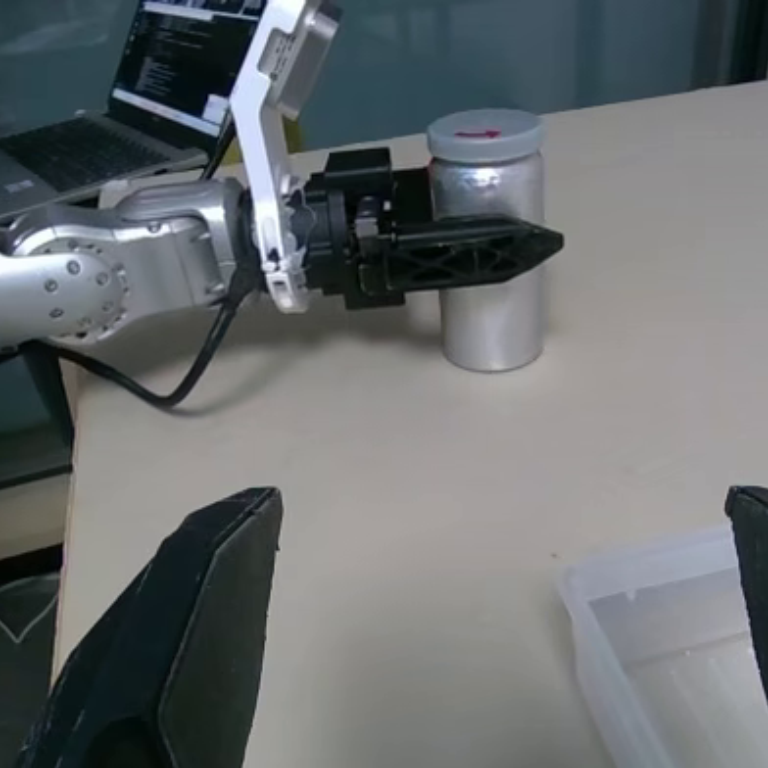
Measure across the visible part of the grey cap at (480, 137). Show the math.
Physical size: about 5.1 cm
Endpoints: (428, 137), (543, 137)
Size in the image = 543 - 428 = 115 px
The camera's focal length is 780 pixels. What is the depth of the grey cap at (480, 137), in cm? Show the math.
Distance = focal length * physical size / size in the image = 780 * 5.1 / 115 = 34.6 cm
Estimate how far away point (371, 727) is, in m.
0.233
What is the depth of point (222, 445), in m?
0.362
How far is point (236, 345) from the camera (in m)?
0.440
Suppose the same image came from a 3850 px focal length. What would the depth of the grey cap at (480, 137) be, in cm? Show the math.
Distance = focal length * physical size / size in the image = 3850 * 5.1 / 115 = 170.7 cm
